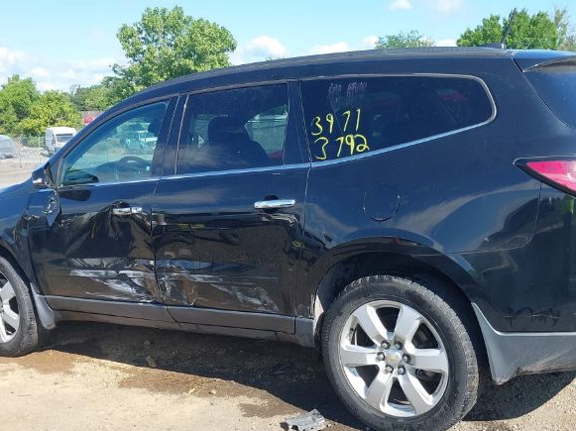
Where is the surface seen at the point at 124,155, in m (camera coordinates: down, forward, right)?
(-0.41, 4.71, -1.10)

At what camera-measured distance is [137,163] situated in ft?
15.0

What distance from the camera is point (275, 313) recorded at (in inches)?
155

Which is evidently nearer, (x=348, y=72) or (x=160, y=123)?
(x=348, y=72)

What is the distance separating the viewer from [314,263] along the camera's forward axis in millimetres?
3676

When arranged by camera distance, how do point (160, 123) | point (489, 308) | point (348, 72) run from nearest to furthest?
point (489, 308) < point (348, 72) < point (160, 123)

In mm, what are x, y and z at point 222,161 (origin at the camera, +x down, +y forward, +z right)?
(-321, 4152, -391)

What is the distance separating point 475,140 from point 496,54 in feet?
1.64

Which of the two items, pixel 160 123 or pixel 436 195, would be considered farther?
pixel 160 123

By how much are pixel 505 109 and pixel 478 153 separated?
0.26 m

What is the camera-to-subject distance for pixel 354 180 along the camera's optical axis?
3.55m

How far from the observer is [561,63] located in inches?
138

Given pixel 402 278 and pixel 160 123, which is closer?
pixel 402 278

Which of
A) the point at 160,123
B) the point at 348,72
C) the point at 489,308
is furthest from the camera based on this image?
the point at 160,123

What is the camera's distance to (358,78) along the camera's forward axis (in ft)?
12.3

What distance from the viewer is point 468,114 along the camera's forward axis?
11.1 feet

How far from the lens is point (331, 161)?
3.69 metres

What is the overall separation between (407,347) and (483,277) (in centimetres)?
56

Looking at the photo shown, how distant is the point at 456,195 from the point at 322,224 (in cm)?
74

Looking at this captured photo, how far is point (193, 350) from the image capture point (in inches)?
204

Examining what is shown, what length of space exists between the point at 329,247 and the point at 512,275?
0.96 metres

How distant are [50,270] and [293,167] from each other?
2138mm

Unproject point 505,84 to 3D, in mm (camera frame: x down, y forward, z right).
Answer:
(-647, 3327, 1072)
